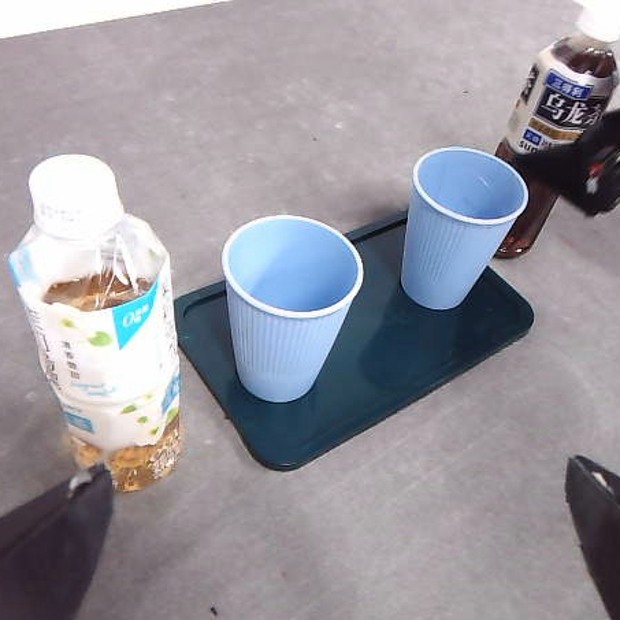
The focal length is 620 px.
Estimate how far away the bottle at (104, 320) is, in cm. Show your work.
Real size ≈ 5.9 cm
Endpoints: (38, 341), (171, 299)
Size in pixels = sqrt((171 - 38)^2 + (341 - 299)^2) = 139 px
Depth = focal length * real size / size in pixels = 620 * 5.9 / 139 = 26.3 cm
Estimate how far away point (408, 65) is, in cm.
76.5
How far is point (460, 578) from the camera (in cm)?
37.7
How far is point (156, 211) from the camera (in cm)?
53.3
